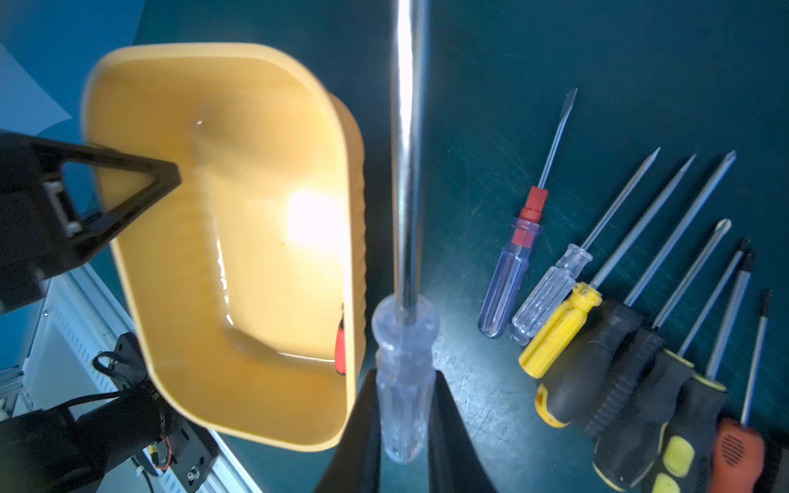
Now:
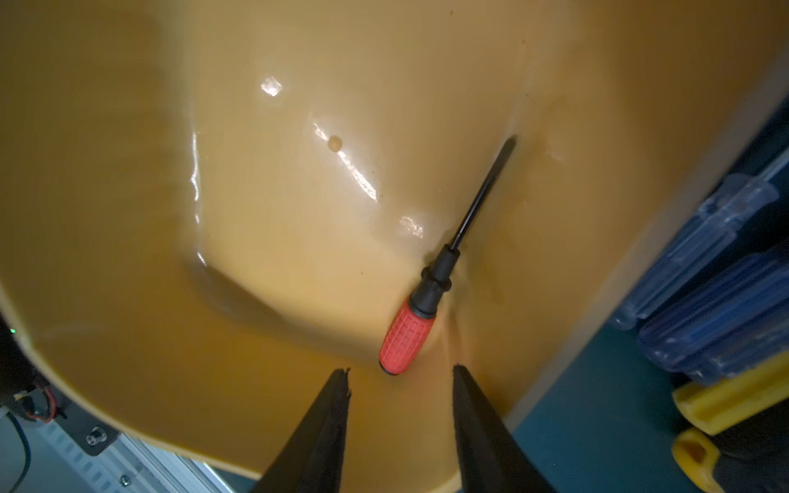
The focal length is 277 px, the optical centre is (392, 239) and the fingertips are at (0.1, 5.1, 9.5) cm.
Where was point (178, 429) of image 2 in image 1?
[230, 420]
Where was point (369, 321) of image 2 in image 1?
[324, 346]
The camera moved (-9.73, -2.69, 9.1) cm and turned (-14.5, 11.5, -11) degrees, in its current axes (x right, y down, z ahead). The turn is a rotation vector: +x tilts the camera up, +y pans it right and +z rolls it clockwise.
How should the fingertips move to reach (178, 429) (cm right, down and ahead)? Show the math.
In image 1: (230, 420)
Lens distortion: small
Without the rotation = (230, 420) rotated by (14.5, -11.5, 11) degrees = (142, 313)
Disparity in y = 313 - 429 = -116 px
Pixels from centre = 313 - 239 = 74 px
Depth = (focal length · move down - pixels from centre · move ahead) / disparity = (277 · (-2.69) - 74 · 9.1) / (-116) = (-745.13 - 673.4) / (-116) = -1418.53 / (-116) = 12.2 cm
Right of the camera ≈ -9.5 cm
Down from the camera ≈ 7.9 cm
From the fingertips = (right, down, depth) - fingertips = (-9.5, 7.9, 12.2) - (0.1, 5.1, 9.5) = (-9.6, 2.8, 2.7) cm
Would closing now pinch that exact spot? no
